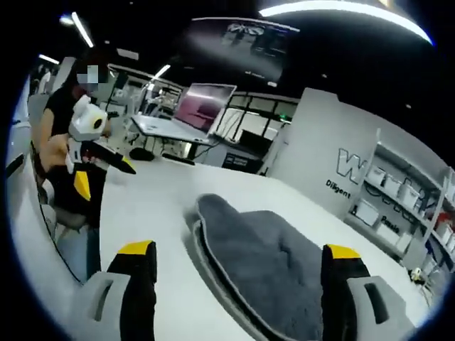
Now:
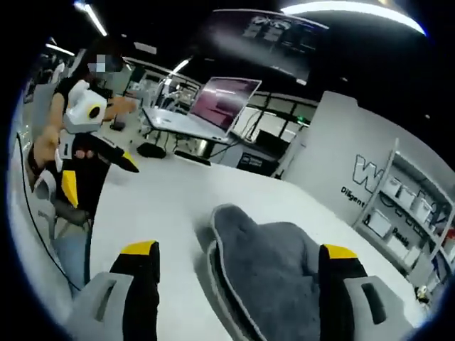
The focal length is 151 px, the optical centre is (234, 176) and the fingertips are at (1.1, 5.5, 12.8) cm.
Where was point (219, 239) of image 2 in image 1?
[202, 219]
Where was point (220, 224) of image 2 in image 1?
[203, 209]
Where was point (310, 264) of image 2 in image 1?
[294, 251]
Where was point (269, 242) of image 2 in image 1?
[251, 228]
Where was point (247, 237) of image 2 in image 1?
[228, 221]
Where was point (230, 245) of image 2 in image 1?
[213, 226]
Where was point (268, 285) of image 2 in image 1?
[255, 269]
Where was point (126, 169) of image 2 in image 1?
[125, 171]
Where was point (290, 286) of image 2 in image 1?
[275, 270]
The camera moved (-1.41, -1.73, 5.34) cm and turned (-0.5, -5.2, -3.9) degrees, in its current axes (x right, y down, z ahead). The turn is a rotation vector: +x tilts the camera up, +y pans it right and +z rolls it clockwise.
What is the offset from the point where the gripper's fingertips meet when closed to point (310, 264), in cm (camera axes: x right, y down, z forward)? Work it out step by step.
In image 1: (294, 251)
Lens distortion: too large to triangulate
Estimated depth ~ 26.4 cm
Right of the camera ~ 16.8 cm
Down from the camera ~ 19.7 cm
From the fingertips = (right, down, depth) - fingertips = (16.8, 19.7, 26.4) - (1.1, 5.5, 12.8) = (15.7, 14.2, 13.6) cm
Between the fingers? no
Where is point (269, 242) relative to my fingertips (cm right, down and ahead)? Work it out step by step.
In image 1: (251, 228)
Lens distortion: too large to triangulate
Estimated depth ~ 28.7 cm
Right of the camera ~ 7.1 cm
Down from the camera ~ 13.8 cm
From the fingertips = (right, down, depth) - fingertips = (7.1, 13.8, 28.7) - (1.1, 5.5, 12.8) = (6.0, 8.3, 15.9) cm
Between the fingers? no
